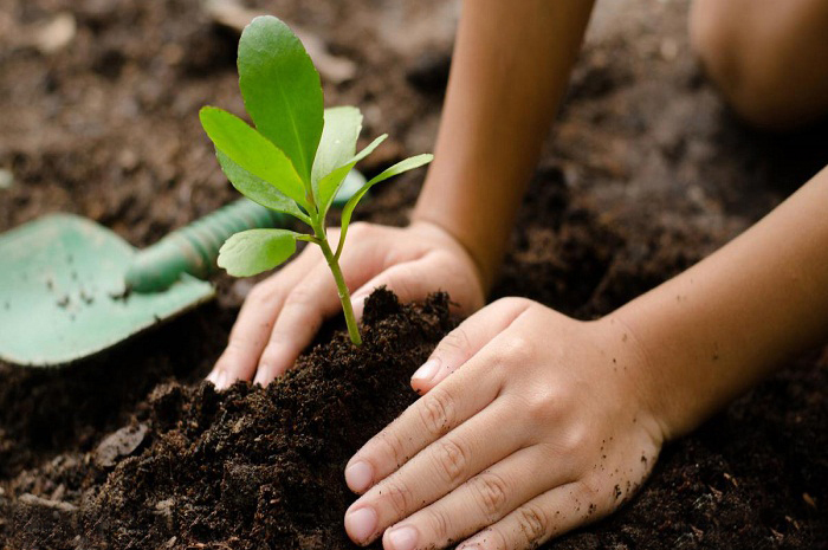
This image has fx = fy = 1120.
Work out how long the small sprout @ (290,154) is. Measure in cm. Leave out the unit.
12.0
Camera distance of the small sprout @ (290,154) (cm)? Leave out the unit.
40.1
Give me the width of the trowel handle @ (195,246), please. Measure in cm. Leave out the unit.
2.6
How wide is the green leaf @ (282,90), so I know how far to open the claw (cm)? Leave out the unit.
2.7
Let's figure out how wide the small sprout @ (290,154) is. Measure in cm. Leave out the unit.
7.5
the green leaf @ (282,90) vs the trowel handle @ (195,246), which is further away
trowel handle
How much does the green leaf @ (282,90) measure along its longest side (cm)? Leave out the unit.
6.3
